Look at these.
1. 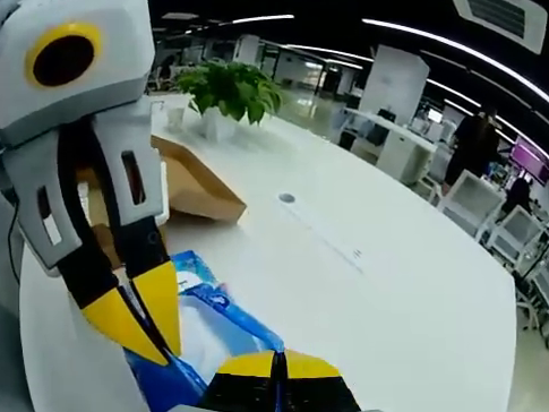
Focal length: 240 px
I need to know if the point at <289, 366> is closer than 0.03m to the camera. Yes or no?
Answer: no
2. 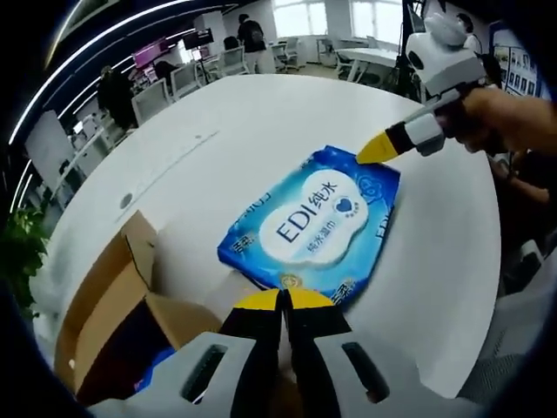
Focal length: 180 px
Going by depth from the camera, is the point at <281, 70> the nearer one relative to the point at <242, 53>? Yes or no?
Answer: no
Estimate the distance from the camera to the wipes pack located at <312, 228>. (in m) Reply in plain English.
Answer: Estimated at 0.150m.
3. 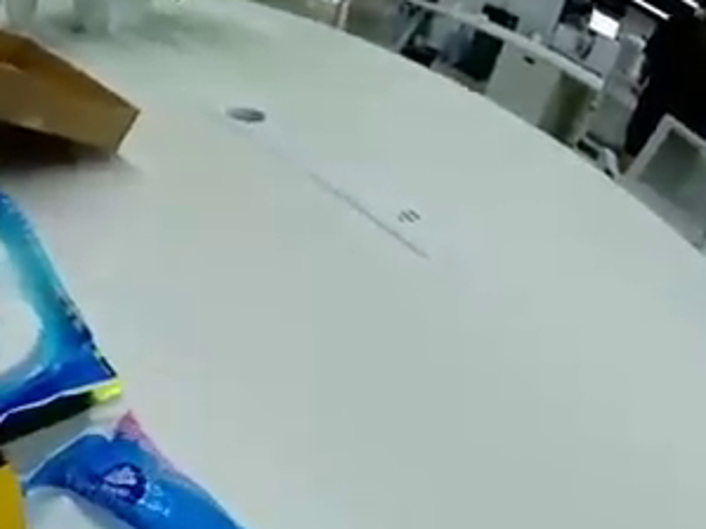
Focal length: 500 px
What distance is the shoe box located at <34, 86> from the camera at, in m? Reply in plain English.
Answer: 0.268m from the camera.
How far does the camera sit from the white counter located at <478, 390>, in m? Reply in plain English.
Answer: The white counter located at <478, 390> sits about 0.279m away.
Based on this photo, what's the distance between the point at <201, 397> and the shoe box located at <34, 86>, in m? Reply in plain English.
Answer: They're about 0.237m apart.
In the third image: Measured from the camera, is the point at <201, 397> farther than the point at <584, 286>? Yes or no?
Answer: no
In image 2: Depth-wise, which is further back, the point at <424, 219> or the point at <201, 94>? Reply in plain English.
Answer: The point at <201, 94> lies farther out.
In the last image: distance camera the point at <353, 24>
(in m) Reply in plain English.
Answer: 4.696m.
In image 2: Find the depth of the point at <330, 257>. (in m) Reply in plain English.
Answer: The camera is 0.134m from the point at <330, 257>.
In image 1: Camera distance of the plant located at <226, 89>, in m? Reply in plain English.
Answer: It's roughly 0.706m from the lens.
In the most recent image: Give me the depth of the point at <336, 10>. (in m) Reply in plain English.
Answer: Estimated at 4.905m.
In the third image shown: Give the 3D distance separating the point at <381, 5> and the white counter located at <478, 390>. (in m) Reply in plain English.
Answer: roughly 5.597m
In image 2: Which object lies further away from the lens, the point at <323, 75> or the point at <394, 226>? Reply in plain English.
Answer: I think the point at <323, 75>.
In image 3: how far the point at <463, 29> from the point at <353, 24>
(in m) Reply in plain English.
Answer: Estimated: 1.104m.
